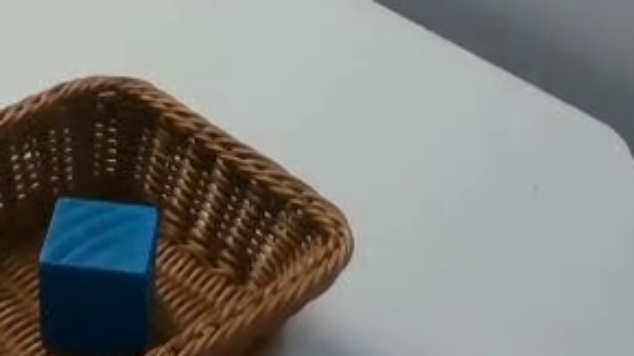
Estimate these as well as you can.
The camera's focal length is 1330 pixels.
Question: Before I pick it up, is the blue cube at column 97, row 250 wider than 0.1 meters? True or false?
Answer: False

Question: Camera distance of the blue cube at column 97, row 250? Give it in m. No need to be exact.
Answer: 0.61 meters

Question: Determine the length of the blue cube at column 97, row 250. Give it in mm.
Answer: 71 millimeters

